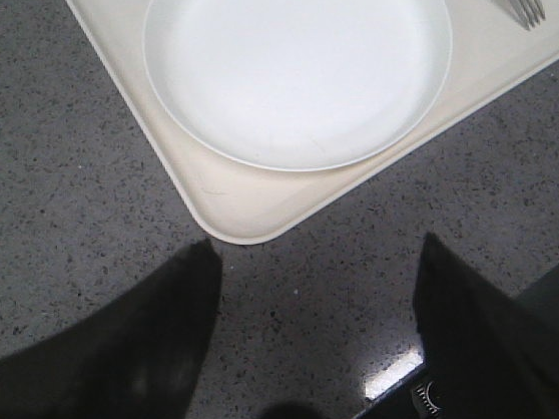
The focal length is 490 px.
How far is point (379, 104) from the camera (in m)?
0.299
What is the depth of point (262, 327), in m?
0.252
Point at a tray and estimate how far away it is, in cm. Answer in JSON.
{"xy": [244, 204], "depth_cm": 27.5}
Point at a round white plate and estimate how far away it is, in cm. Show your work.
Location: (299, 59)
Opposite edges: (145, 59), (449, 59)
Span in pixels = 449 - 145 = 304 px
Real span ~ 18.1 cm
Depth = focal length * real span / span in pixels = 490 * 18.1 / 304 = 29.2 cm
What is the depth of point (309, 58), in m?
0.311
